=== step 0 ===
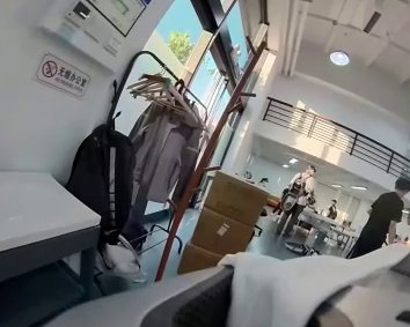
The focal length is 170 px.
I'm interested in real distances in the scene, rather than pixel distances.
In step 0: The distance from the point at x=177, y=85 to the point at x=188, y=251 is 1.17 m.
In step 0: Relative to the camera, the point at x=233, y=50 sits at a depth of 2.39 m.
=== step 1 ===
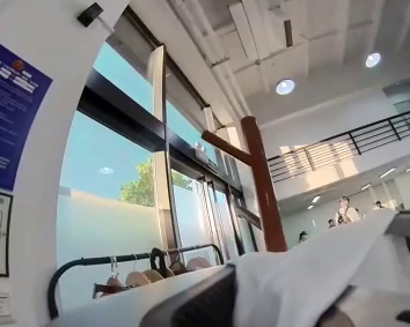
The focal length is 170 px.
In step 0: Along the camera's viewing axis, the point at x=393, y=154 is 3.78 m out.
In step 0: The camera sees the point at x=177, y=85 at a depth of 1.27 m.
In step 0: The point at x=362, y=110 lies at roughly 4.28 m from the camera.
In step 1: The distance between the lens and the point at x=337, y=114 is 4.52 m.
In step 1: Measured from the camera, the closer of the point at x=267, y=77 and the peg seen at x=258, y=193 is the peg seen at x=258, y=193.
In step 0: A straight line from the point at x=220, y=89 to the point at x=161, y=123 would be 1.69 m long.
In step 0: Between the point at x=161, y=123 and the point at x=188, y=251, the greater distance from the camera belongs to the point at x=161, y=123.
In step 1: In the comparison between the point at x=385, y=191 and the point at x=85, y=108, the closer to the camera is the point at x=85, y=108.
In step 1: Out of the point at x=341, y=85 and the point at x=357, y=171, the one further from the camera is the point at x=341, y=85.
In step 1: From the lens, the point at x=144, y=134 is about 1.54 m away.
